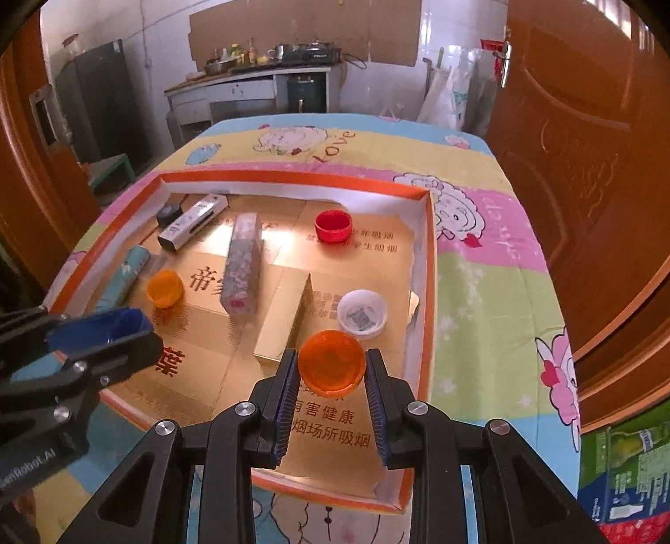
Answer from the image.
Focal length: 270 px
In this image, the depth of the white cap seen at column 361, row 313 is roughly 16.1 centimetres.
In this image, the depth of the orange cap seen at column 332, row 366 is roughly 11.4 centimetres.
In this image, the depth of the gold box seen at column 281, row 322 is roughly 15.0 centimetres.
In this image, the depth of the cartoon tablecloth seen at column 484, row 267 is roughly 20.6 centimetres.
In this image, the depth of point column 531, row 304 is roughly 18.0 centimetres.
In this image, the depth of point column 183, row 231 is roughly 21.2 centimetres.
